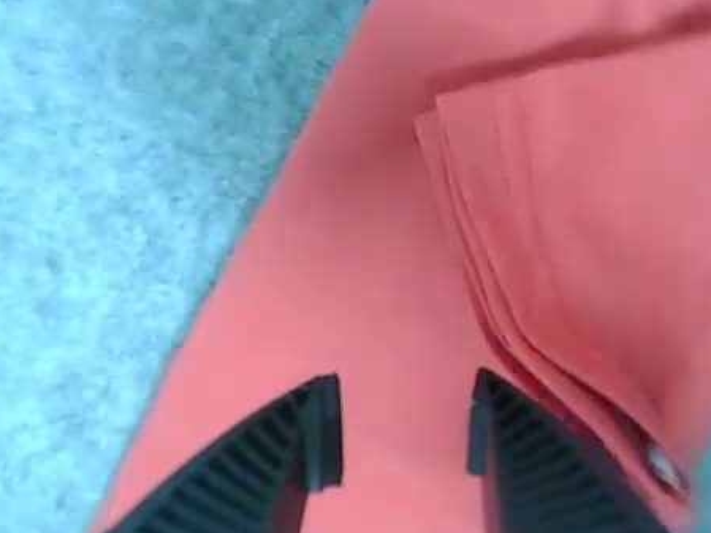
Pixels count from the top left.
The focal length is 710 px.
Q1. Please report the distance between the lens and the folded red shirt at pixel (624, 177). In cm, please.
A1. 17.9 cm

Q2. Tell me if the surface at (681, 103) is beyond 7.5 cm from the camera. (yes/no)
A2. Yes

Q3. Length of the straight line joining the folded red shirt at pixel (624, 177) and the surface at (385, 181)? In cm, please.
A3. 6.1 cm

Q4. depth check: the surface at (637, 48) vs the surface at (75, 264), which is farther
A4. The surface at (75, 264)

Q5. quick q: the surface at (190, 92) under 40 cm from the cam? (yes/no)
A5. Yes

